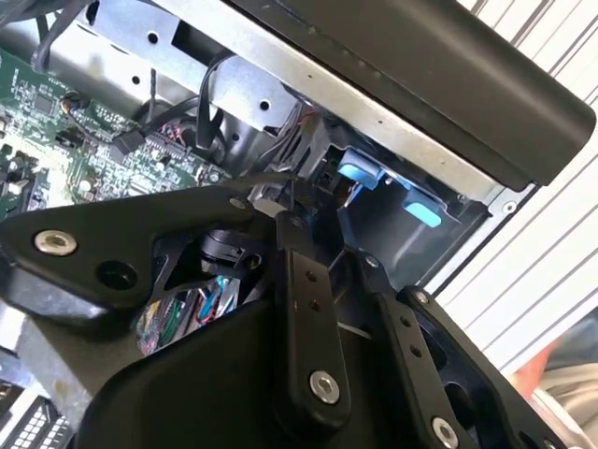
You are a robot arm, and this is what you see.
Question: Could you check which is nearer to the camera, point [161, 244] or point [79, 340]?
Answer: point [79, 340]

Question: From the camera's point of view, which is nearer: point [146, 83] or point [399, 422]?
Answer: point [399, 422]

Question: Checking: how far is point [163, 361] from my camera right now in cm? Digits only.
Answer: 6.3

